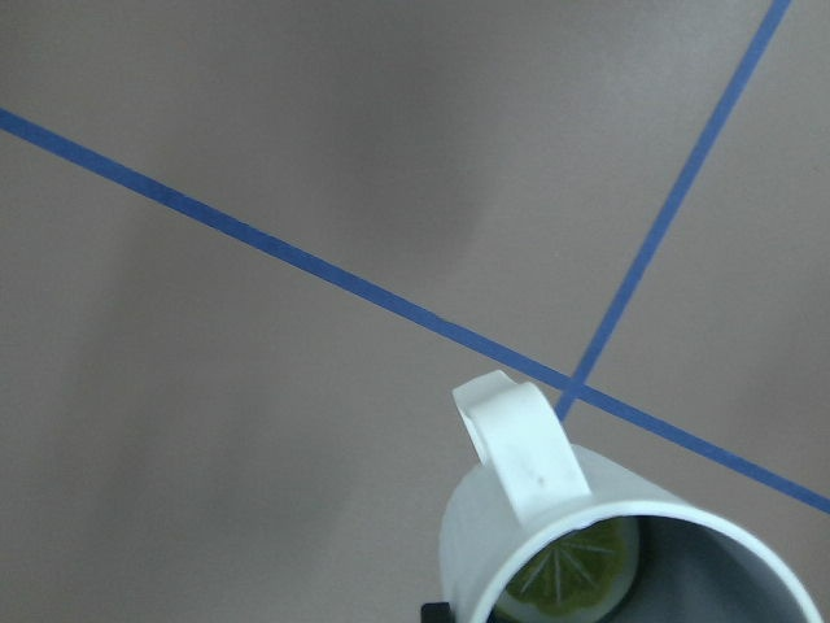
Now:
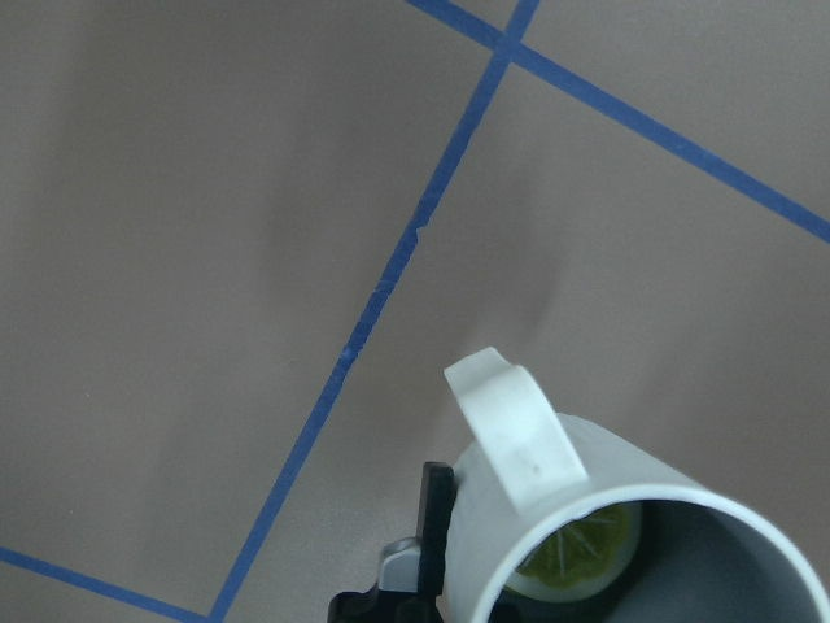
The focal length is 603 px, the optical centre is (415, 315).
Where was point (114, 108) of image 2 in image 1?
[256, 451]
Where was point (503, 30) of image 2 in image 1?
[572, 377]
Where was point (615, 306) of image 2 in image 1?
hidden
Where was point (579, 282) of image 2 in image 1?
hidden
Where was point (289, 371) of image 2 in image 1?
out of view
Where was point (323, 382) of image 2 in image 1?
out of view
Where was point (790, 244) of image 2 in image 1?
[796, 517]
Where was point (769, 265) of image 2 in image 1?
[781, 534]
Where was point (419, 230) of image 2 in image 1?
hidden
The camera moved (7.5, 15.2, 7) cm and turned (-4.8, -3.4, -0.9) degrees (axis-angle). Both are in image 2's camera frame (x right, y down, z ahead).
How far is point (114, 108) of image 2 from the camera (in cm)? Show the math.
Same point in image 1: (256, 451)
Lens distortion: small
Without the rotation = (256, 451) rotated by (4.8, 3.4, 0.9) degrees = (294, 395)
Shift in y = 395 - 108 = 287 px
Pixels from centre = 395 - 315 = 80 px
Depth = (focal length * move down - pixels from centre * move ahead) / shift = (603 * 15.2 - 80 * 7) / 287 = (9165.6 - 560) / 287 = 8605.6 / 287 = 30.0 cm
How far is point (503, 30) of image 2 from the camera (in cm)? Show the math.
Same point in image 1: (572, 377)
Lens distortion: small
Without the rotation = (572, 377) rotated by (4.8, 3.4, 0.9) degrees = (609, 330)
Shift in y = 330 - 30 = 300 px
Pixels from centre = 330 - 315 = 15 px
Depth = (focal length * move down - pixels from centre * move ahead) / shift = (603 * 15.2 - 15 * 7) / 300 = (9165.6 - 105) / 300 = 9060.6 / 300 = 30.2 cm
